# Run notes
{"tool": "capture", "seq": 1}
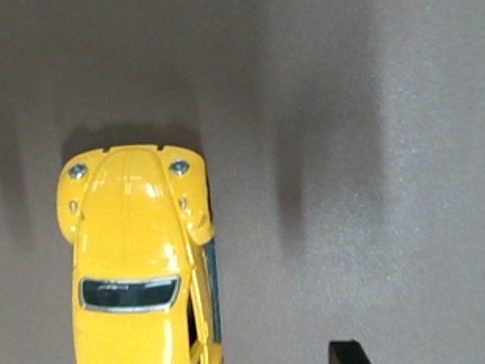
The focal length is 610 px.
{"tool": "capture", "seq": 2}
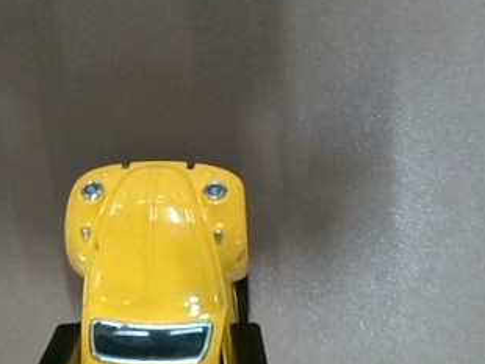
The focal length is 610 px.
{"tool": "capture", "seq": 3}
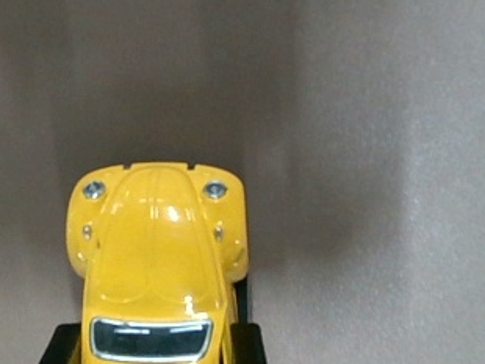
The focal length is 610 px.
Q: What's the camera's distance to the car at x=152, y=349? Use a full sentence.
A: In this image, the depth of the car at x=152, y=349 is roughly 139 mm.
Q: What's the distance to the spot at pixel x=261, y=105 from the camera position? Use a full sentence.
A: From the look of it, the spot at pixel x=261, y=105 is 157 mm from the camera.
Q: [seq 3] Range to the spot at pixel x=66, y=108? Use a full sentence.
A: The spot at pixel x=66, y=108 appears at a camera distance of 159 mm.
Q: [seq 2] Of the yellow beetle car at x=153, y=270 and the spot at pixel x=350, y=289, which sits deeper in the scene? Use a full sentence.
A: Given the yellow beetle car at x=153, y=270 and the spot at pixel x=350, y=289, the farther one from the lens is the spot at pixel x=350, y=289.
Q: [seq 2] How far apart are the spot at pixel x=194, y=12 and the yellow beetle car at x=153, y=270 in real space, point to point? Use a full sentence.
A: The actual distance between the spot at pixel x=194, y=12 and the yellow beetle car at x=153, y=270 is close to 64 mm.
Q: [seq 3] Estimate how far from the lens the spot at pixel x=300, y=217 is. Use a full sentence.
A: The spot at pixel x=300, y=217 has a depth from the camera of 164 mm.
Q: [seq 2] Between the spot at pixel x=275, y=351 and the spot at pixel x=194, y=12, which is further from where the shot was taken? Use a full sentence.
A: Seen from the camera, of the spot at pixel x=194, y=12 and the spot at pixel x=275, y=351 the further one is the spot at pixel x=275, y=351.
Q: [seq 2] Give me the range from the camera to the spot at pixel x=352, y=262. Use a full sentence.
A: The camera is separated from the spot at pixel x=352, y=262 by 168 mm.
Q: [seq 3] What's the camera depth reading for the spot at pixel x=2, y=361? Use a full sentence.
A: The camera sees the spot at pixel x=2, y=361 at a depth of 180 mm.
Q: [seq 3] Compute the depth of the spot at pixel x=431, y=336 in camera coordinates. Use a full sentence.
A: The depth of the spot at pixel x=431, y=336 is 170 mm.
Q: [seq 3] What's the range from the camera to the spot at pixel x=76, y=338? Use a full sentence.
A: Relative to the camera, the spot at pixel x=76, y=338 sits at a depth of 150 mm.
